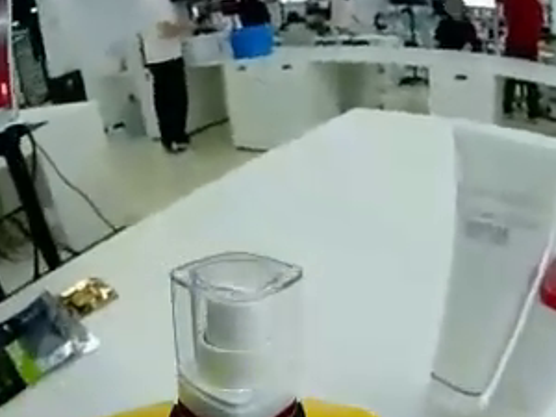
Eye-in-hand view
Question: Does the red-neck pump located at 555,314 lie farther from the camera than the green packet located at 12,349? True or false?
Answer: False.

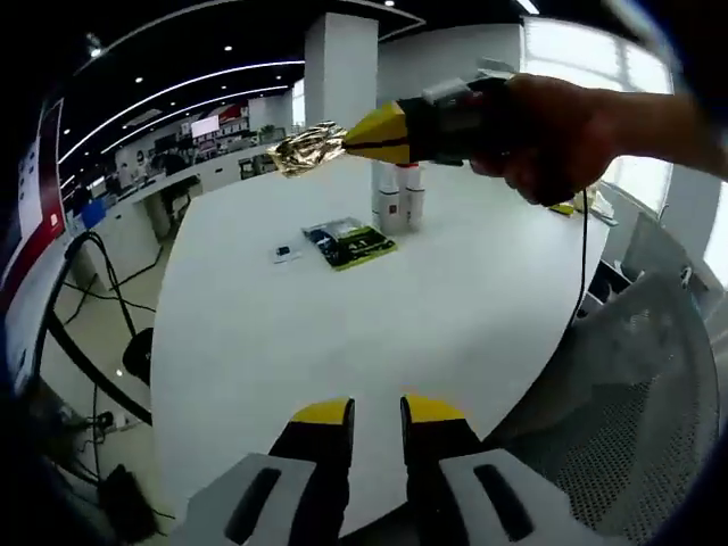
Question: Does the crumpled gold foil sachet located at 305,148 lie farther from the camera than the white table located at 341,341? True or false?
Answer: False.

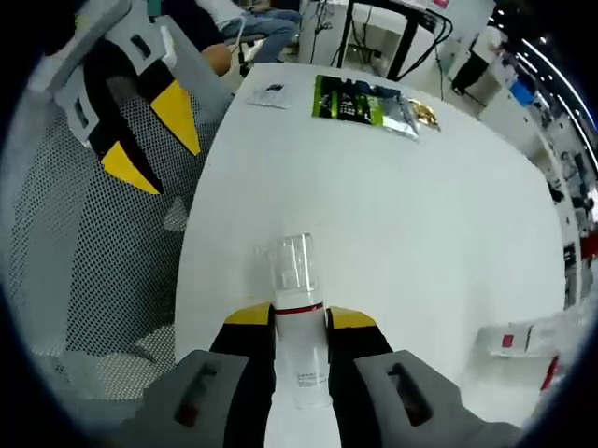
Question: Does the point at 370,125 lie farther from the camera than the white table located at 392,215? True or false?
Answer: True.

